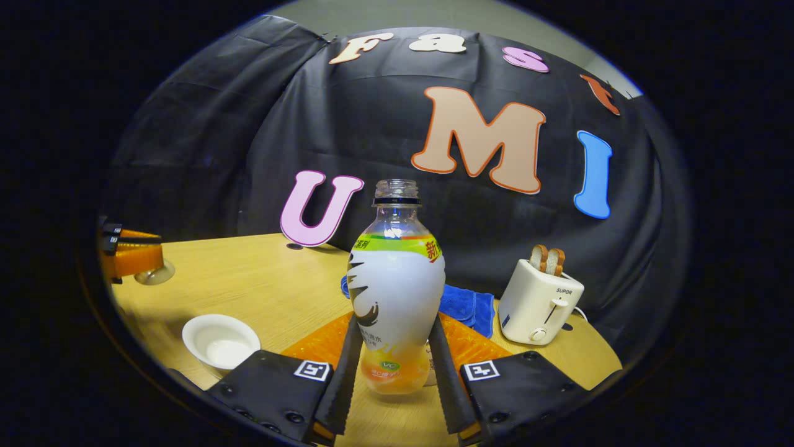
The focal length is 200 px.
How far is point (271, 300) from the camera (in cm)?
29.6
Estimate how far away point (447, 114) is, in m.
0.485
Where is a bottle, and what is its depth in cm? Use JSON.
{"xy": [395, 264], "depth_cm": 9.5}
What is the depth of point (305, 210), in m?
0.707
